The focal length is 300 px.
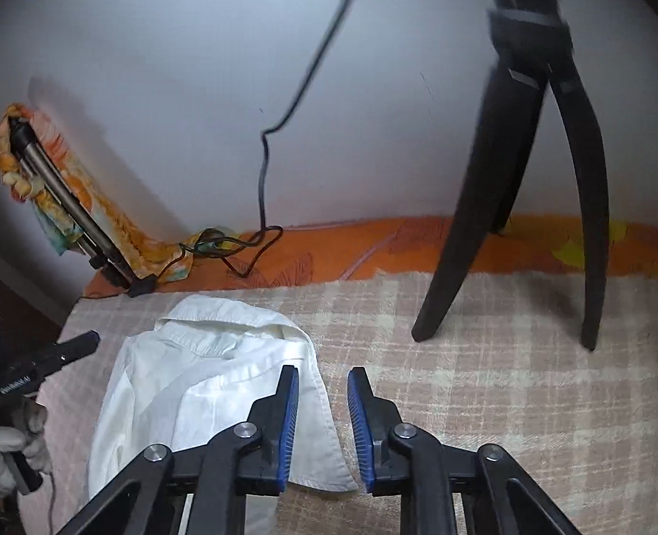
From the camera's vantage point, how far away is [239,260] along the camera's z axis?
0.292 meters

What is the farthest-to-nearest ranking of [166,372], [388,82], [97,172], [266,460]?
1. [97,172]
2. [166,372]
3. [388,82]
4. [266,460]

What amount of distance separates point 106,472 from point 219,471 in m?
0.225

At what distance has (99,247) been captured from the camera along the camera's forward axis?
0.981 feet

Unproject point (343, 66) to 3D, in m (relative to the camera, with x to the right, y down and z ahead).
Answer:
(0.011, -0.136, 0.166)

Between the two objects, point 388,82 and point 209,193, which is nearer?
point 388,82

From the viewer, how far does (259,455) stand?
0.068m

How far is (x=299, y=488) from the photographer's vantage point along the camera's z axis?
0.138 meters

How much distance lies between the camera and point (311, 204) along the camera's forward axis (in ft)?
0.881

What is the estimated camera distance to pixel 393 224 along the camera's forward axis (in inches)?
9.94

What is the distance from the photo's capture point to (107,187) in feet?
0.929

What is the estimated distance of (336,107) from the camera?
192mm

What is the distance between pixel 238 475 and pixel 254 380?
12.0 cm

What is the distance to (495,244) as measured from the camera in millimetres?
200

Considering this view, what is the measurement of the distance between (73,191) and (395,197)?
35.2 cm

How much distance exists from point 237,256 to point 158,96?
180mm

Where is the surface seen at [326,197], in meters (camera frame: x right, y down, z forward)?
(-0.002, -0.062, 0.259)

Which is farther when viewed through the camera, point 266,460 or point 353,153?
point 353,153

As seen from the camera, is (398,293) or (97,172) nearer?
(398,293)

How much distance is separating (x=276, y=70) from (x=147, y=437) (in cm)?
28.9

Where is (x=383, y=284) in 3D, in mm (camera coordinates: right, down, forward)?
(40, 12, 212)

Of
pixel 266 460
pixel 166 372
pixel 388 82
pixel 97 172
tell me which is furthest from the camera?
pixel 97 172

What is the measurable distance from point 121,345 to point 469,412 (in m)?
0.332
